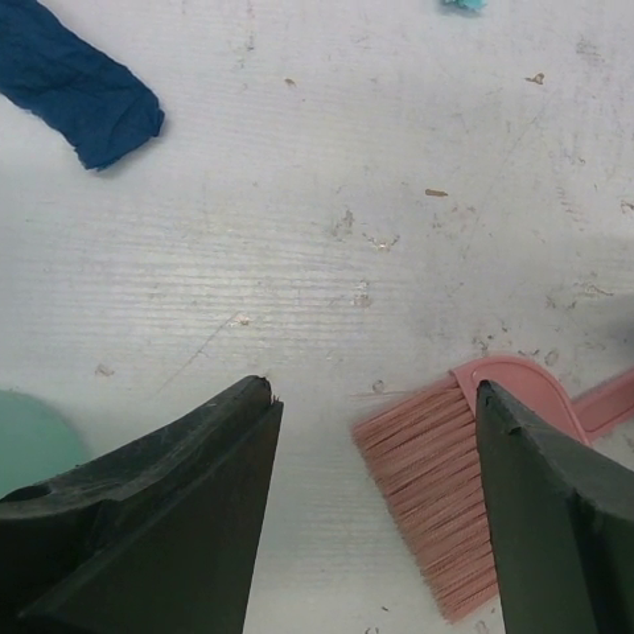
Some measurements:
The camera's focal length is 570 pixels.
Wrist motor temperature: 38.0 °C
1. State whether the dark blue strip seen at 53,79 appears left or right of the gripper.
Left for the dark blue strip seen at 53,79.
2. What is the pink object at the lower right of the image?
It is a hand brush.
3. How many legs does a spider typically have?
A spider typically has eight legs.
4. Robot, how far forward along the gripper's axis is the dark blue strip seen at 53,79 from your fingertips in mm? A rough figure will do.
Approx. 181 mm.
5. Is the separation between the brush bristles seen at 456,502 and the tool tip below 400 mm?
yes
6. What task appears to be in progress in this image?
The task appears to involve using a brush to sweep or clean the surface.
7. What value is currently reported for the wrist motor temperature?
38.0 °C
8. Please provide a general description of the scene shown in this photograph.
The photograph shows a pale, scuffed surface with small marks and bits of debris, viewed between two dark gripper fingers. A pink brush lies at the lower right, and a dark blue piece of material is at the upper left. Part of a rounded green object is visible at the left edge, and a small turquoise item is at the top.
